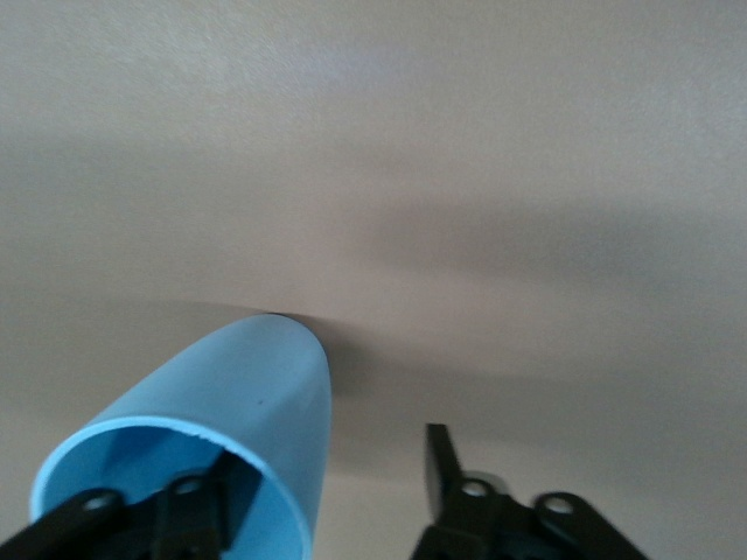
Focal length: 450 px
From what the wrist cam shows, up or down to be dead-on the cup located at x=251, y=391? Up.
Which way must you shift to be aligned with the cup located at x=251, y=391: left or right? Left.
